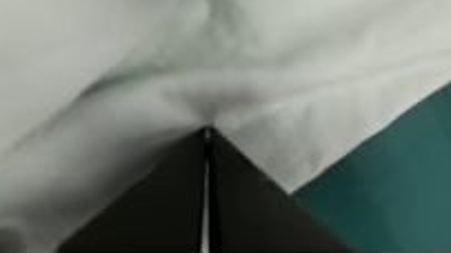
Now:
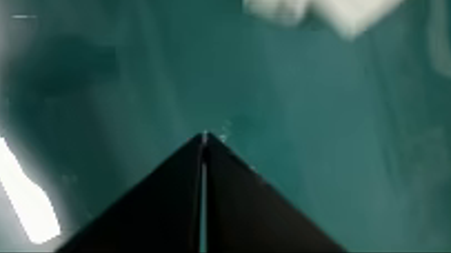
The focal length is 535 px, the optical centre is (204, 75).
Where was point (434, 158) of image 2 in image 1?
out of view
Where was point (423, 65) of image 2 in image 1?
out of view
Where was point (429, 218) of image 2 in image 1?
out of view
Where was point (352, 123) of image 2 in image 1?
out of view
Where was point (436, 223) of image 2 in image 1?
out of view
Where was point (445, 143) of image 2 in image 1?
out of view
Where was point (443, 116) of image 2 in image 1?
out of view
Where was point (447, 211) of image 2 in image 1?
out of view
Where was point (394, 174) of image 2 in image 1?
out of view
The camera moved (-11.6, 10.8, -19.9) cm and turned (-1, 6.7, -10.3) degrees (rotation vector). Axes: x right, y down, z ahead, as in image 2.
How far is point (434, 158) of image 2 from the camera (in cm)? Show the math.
In image 1: out of view, so can't triangulate
Depth by eye ~ 44.3 cm
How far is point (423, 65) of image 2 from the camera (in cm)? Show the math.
In image 1: out of view, so can't triangulate
Depth by eye ~ 42.7 cm
